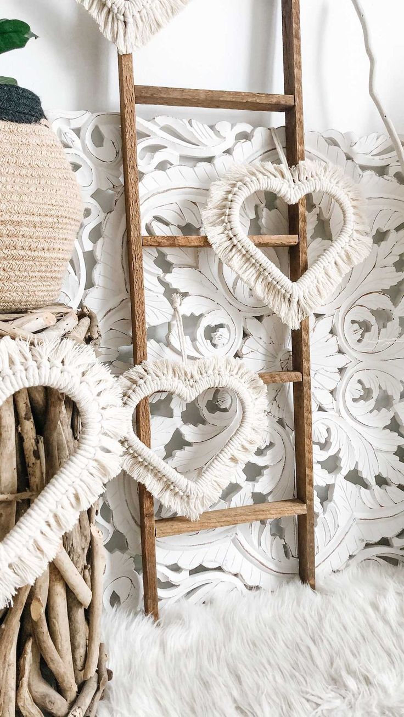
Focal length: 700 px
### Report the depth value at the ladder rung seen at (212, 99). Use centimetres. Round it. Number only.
105

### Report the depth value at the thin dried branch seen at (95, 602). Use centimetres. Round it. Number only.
90

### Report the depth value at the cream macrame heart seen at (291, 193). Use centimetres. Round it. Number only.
107

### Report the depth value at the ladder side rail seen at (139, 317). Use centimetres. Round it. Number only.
103

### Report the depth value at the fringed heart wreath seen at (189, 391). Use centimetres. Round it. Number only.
104

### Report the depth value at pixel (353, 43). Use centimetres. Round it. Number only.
117

